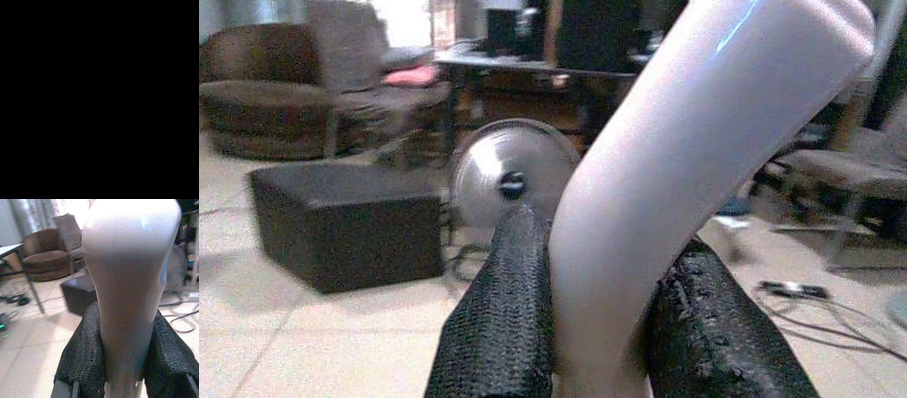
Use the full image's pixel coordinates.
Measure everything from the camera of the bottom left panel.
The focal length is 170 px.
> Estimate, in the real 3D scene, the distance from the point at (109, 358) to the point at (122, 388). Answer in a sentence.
In the real scene, the point at (109, 358) and the point at (122, 388) are separated by 1.9 centimeters, point to point.
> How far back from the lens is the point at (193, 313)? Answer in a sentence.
Measured from the camera, the point at (193, 313) is 115.0 centimeters away.
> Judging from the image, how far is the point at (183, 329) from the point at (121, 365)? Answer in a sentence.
Taking depth into account, the point at (183, 329) and the point at (121, 365) are 113.3 centimeters apart.
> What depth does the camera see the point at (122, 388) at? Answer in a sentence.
The depth of the point at (122, 388) is 7.2 centimeters.
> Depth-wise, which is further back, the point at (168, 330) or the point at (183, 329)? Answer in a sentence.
Ranking the point at (168, 330) and the point at (183, 329) by depth, the farther comes out as the point at (183, 329).
